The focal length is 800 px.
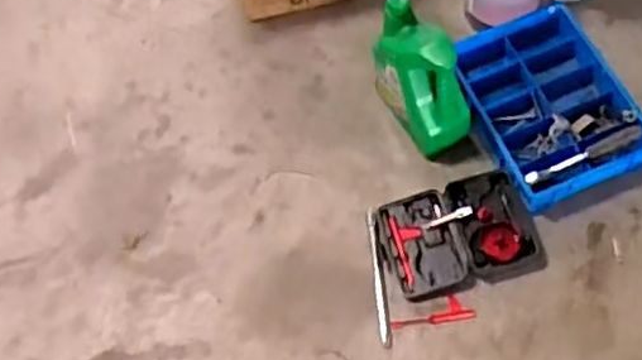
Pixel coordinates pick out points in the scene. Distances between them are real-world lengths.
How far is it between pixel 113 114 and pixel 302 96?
39.3cm

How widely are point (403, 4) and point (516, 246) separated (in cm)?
48.2

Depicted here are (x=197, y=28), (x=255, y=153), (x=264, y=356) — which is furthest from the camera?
(x=197, y=28)

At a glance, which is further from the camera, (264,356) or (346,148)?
(346,148)

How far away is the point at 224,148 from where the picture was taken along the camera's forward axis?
1613mm

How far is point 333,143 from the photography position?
5.283ft

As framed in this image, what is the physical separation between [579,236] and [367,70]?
1.829ft

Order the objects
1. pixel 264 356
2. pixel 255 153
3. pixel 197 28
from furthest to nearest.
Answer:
pixel 197 28
pixel 255 153
pixel 264 356

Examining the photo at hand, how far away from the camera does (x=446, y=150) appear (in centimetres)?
160.8

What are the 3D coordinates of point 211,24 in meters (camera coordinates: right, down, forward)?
(-0.243, -0.346, 1.780)

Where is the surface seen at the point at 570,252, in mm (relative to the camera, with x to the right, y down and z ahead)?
(468, 135, 1483)

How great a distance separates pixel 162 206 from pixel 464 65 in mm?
665

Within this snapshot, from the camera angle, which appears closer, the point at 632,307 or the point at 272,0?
the point at 632,307

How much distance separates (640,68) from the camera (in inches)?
66.32

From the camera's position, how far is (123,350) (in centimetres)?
147.0

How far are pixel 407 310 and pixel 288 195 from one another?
0.32 metres

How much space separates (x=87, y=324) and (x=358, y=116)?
2.151 ft

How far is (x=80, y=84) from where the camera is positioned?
1.72m

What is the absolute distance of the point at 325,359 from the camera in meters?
1.42

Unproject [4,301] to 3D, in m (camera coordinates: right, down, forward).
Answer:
(-0.577, 0.221, 1.500)

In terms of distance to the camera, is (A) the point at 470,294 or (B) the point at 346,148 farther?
(B) the point at 346,148

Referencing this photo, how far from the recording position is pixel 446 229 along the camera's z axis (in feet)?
4.88

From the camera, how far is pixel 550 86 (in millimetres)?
1595
